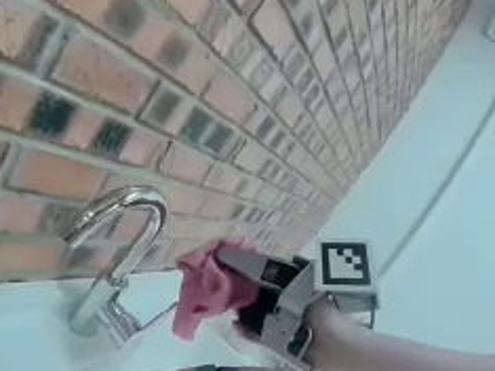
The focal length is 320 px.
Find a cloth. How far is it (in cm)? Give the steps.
Pixel: (209, 291)
Edge pixels: (189, 254), (224, 311)
Apparent size = √((224 − 189)² + (311 − 254)²) = 67 px
Real size ≈ 8.6 cm
Distance from the camera = focal length × real size / apparent size = 320 × 8.6 / 67 = 41.1 cm
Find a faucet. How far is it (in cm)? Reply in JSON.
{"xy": [95, 310], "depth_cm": 42.1}
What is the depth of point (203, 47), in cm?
36.1
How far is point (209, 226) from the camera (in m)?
0.69
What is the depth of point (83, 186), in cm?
37.1
